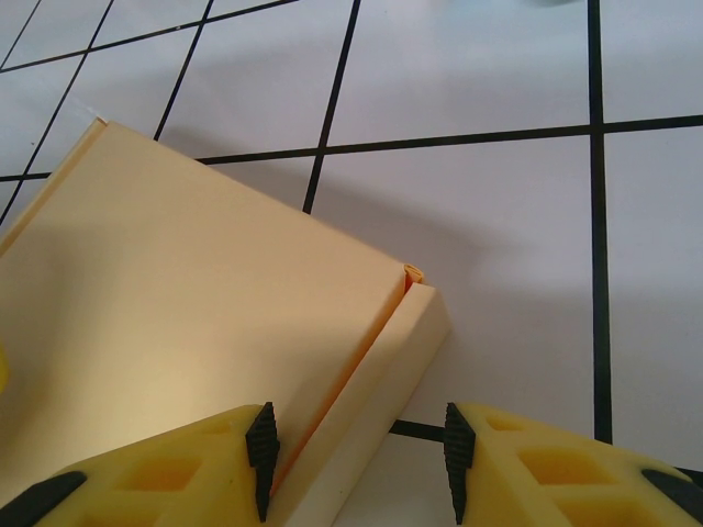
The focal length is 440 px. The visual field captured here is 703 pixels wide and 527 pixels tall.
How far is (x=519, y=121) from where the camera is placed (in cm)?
15.0

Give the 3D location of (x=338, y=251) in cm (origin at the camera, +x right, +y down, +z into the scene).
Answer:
(-0.3, -0.4, 11.2)

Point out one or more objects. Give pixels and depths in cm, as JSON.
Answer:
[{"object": "wall", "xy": [374, 407], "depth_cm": 10.6}]

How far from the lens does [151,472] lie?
0.070 metres

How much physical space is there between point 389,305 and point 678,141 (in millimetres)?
103

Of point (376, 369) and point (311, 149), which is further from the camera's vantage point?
point (311, 149)

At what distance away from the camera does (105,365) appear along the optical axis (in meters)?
0.121

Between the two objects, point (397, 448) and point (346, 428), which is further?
point (397, 448)

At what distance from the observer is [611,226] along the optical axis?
0.126m

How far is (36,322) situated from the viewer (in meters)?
0.139

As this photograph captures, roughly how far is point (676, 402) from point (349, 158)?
12.9 centimetres

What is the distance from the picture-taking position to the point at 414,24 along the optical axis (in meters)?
0.187

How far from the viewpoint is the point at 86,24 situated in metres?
0.306

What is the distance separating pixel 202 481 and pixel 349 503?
0.245 feet

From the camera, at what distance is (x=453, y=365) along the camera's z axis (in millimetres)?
127

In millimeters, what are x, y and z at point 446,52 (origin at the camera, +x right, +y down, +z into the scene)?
(39, -87, 174)

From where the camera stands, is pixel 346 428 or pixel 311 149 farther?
pixel 311 149

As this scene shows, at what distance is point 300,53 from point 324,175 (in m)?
0.076
